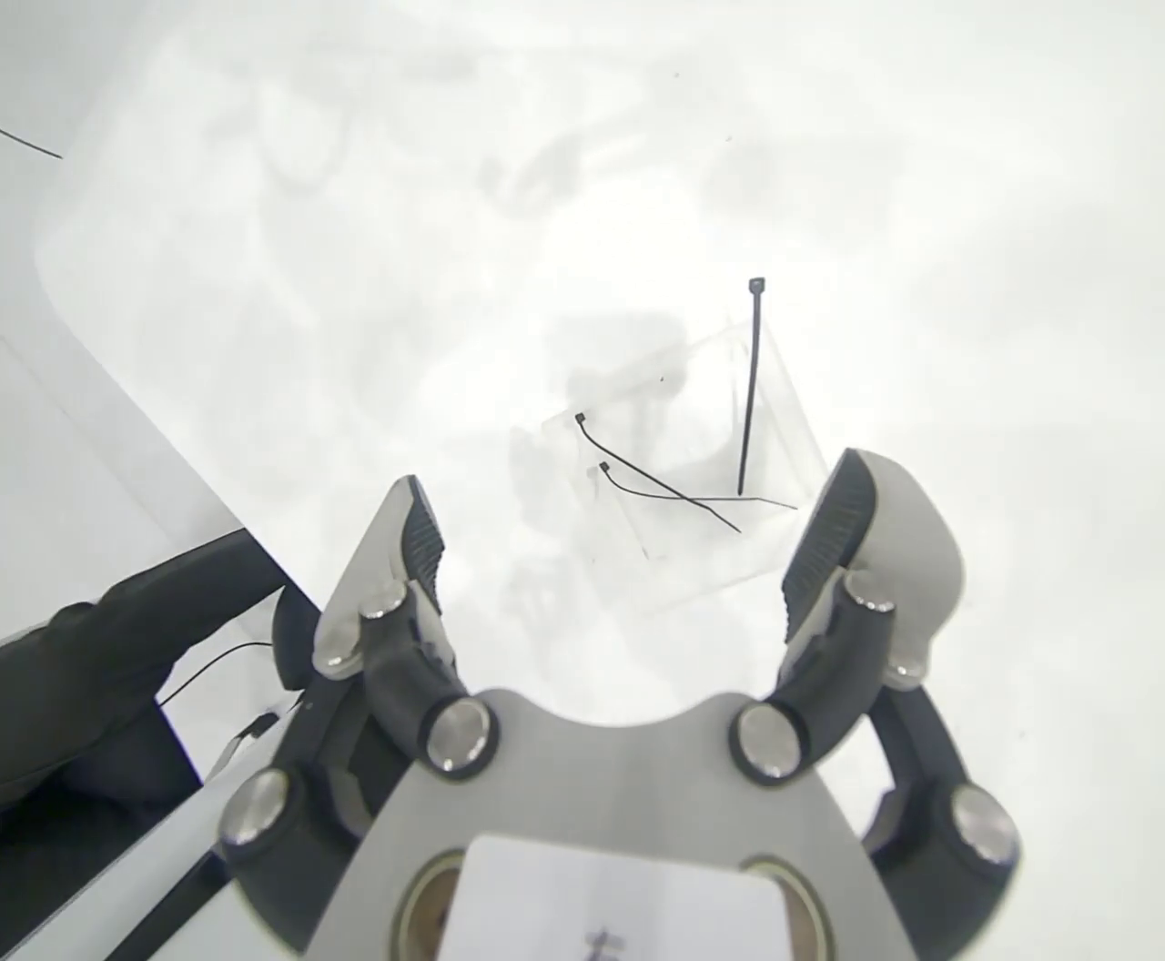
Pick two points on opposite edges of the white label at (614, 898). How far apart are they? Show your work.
Actual size ≈ 3.5 cm
Edge pixels: (454, 898), (782, 898)
Apparent size = 782 - 454 = 328 px
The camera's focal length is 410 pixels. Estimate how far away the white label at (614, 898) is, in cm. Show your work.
Depth = focal length × actual size / apparent size = 410 × 3.5 / 328 = 4.4 cm
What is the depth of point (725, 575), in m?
0.203
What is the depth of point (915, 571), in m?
0.073
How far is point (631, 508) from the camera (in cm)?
20.4
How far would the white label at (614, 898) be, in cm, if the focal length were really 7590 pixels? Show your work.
Depth = focal length × actual size / apparent size = 7590 × 3.5 / 328 = 81.0 cm
